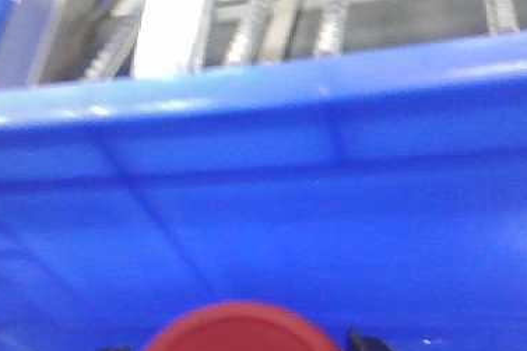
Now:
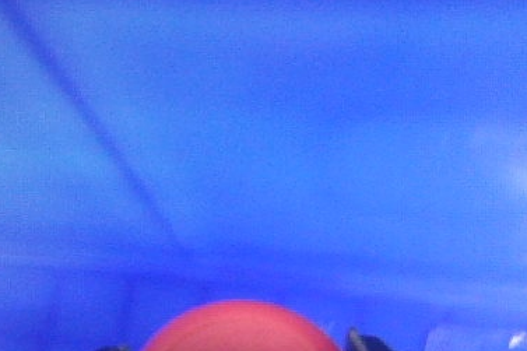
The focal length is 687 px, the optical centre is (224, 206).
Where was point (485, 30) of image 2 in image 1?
[323, 187]
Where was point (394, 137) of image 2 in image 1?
[310, 232]
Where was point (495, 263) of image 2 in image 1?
[400, 300]
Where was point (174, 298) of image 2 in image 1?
hidden
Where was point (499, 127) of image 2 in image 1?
[353, 224]
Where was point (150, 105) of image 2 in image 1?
[195, 227]
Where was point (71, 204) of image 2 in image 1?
[158, 285]
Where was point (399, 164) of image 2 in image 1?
[318, 245]
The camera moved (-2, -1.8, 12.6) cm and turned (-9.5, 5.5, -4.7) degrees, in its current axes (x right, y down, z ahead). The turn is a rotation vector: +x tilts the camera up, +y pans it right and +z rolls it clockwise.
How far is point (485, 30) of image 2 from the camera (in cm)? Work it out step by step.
In image 1: (323, 187)
Lens distortion: small
Without the rotation = (323, 187) rotated by (9.5, -5.5, 4.7) degrees = (263, 78)
Shift in x = 263 − 485 = -222 px
Pixels from centre = 263 − 224 = 39 px
Depth = (focal length × move right − pixels from centre × move ahead) ÷ shift = (687 × (-2) − 39 × 12.6) ÷ (-222) = (-1374 − 491.4) ÷ (-222) = -1865.4 ÷ (-222) = 8.4 cm
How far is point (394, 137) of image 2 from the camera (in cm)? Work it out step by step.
In image 1: (310, 232)
Lens distortion: small
Without the rotation = (310, 232) rotated by (9.5, -5.5, 4.7) degrees = (246, 122)
Shift in x = 246 − 394 = -148 px
Pixels from centre = 246 − 224 = 22 px
Depth = (focal length × move right − pixels from centre × move ahead) ÷ shift = (687 × (-2) − 22 × 12.6) ÷ (-148) = (-1374 − 277.2) ÷ (-148) = -1651.2 ÷ (-148) = 11.2 cm
